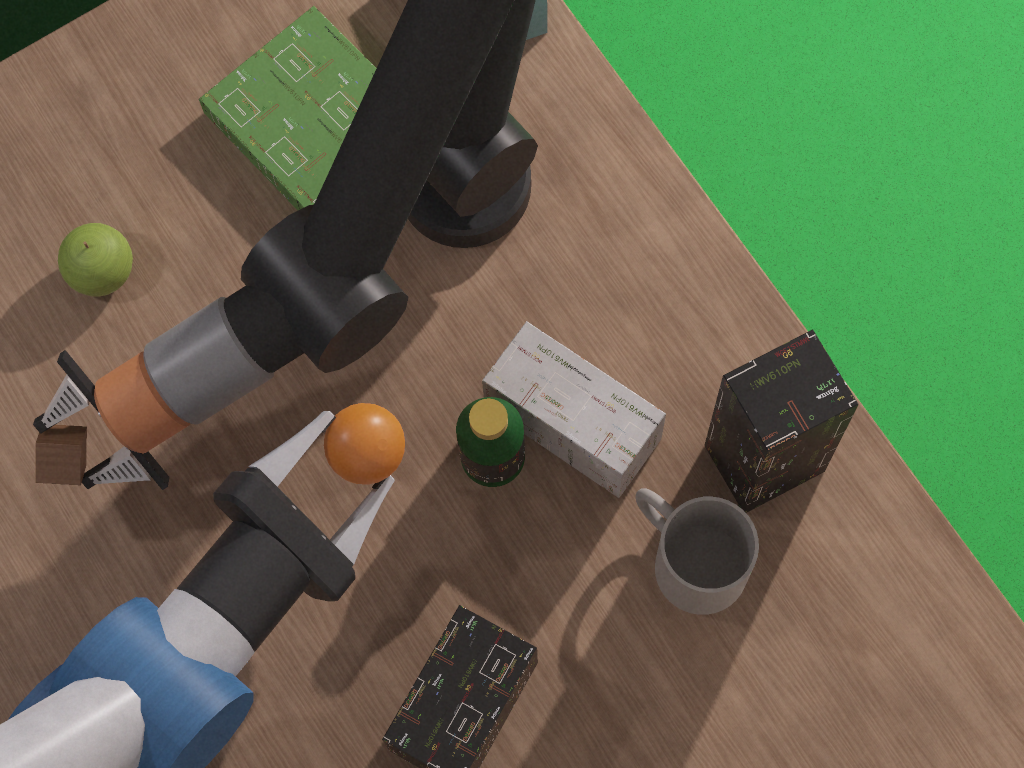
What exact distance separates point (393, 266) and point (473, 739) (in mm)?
427

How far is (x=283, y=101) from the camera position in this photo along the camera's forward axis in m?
1.70

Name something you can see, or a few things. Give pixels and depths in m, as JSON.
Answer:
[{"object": "box", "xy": [462, 695], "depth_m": 1.497}]

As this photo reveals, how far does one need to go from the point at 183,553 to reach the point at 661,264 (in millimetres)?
473

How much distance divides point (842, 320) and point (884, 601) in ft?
3.21

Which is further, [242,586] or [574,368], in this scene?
[574,368]

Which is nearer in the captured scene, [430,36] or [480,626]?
[430,36]

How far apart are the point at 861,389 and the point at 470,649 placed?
3.650 feet

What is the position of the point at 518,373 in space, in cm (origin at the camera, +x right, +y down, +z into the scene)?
(0.5, -0.8, 157.2)

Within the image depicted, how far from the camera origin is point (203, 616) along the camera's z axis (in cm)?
140.7

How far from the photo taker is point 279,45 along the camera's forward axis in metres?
1.72

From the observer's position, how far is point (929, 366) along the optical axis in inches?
98.40

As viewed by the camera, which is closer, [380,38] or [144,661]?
[144,661]

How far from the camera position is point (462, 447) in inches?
61.01

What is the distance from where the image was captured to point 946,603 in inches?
62.34

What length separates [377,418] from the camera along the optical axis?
1487 millimetres

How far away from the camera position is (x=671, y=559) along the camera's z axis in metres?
1.59

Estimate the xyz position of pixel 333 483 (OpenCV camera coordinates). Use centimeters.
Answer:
(-14.9, 8.3, 162.5)
